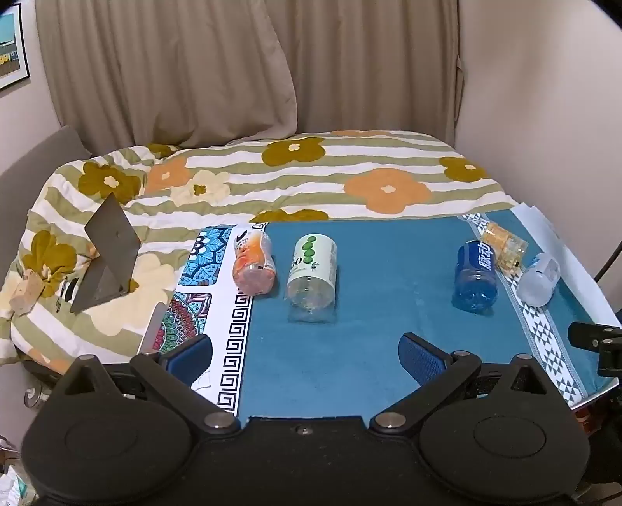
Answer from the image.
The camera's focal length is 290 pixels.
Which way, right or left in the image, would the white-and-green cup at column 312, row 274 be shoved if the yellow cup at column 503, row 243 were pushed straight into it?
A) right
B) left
B
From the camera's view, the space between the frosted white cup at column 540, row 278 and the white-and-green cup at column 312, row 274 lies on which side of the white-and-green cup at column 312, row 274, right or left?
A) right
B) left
A
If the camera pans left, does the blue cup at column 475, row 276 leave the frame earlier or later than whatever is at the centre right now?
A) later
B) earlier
B
